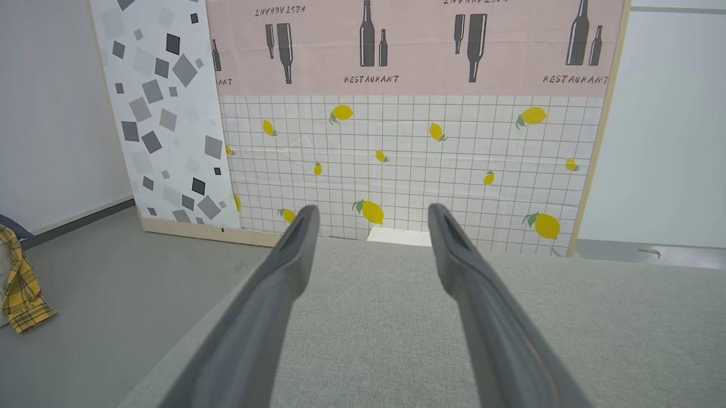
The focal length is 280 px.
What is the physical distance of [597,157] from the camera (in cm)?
80.3

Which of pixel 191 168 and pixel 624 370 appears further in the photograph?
pixel 191 168

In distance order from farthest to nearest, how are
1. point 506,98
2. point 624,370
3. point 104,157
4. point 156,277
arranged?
point 104,157, point 156,277, point 506,98, point 624,370

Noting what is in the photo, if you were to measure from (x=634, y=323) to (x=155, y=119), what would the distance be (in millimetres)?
1423

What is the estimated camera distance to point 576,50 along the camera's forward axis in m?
0.733

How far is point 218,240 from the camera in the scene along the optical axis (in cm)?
120.3

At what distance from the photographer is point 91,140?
1.330 m

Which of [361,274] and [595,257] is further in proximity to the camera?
[595,257]

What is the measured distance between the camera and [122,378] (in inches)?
24.48

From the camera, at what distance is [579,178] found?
831mm

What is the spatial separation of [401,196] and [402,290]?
62.1 cm

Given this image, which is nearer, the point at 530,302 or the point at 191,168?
the point at 530,302

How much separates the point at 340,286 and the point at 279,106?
0.756 metres

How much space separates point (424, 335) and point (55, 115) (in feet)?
5.802

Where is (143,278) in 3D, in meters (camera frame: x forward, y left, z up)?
(0.976, 0.791, -0.314)

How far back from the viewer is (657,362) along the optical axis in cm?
24.5

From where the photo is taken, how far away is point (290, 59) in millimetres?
892

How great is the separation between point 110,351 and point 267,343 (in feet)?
3.197

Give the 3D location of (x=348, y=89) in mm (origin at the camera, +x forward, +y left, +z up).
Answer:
(887, 42, 332)

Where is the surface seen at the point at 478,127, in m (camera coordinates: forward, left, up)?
(0.846, -0.358, 0.201)

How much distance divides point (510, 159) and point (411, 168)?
0.305m

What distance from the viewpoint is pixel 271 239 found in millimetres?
1141

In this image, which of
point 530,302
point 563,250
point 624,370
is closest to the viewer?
point 624,370
